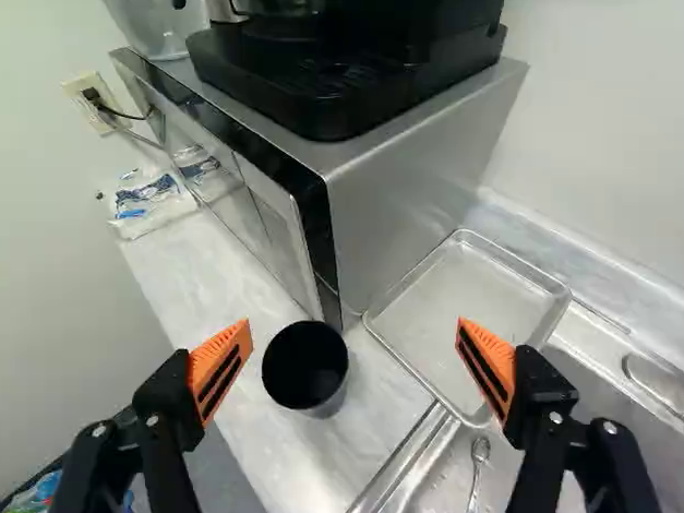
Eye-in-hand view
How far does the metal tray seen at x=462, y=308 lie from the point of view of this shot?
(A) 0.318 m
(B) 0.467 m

B

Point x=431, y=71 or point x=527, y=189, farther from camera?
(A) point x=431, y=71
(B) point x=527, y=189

B

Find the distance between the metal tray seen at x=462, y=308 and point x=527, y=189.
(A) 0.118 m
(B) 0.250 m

B

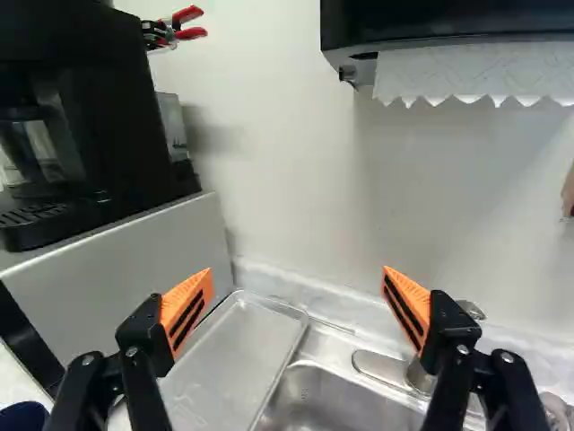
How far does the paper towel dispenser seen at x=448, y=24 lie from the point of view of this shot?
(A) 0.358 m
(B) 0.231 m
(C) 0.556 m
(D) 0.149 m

D

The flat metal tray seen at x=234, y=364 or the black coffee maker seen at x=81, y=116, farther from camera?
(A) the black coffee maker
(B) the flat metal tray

B

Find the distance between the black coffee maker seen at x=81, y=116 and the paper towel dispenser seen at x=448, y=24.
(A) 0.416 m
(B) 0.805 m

A

